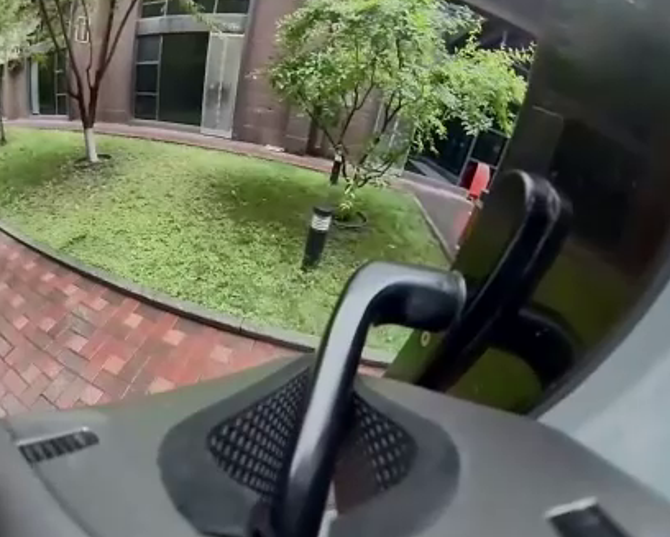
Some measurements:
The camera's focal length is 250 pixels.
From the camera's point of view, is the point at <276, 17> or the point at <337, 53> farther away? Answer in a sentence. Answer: The point at <276, 17> is further.
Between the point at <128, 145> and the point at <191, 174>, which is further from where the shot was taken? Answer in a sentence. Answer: The point at <128, 145> is further away.
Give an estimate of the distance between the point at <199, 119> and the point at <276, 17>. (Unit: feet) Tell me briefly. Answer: Just about 10 ft.
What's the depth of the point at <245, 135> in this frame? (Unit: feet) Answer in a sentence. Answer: The camera is 17 ft from the point at <245, 135>.
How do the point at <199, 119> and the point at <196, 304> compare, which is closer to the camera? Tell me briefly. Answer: the point at <196, 304>
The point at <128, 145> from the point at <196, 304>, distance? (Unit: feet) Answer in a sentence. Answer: The distance is about 15 ft.
